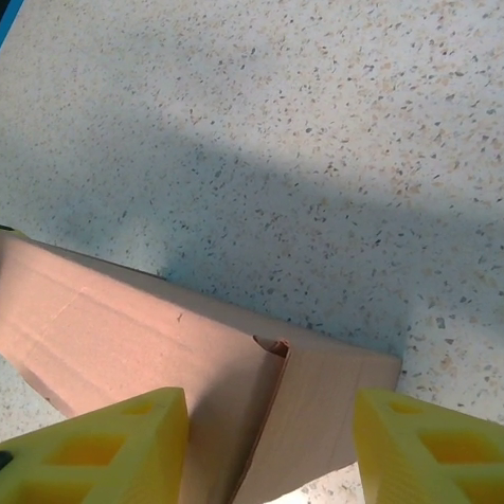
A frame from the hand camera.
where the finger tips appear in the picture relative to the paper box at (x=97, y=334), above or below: Below
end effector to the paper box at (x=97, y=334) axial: 32 millimetres
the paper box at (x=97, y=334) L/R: Left
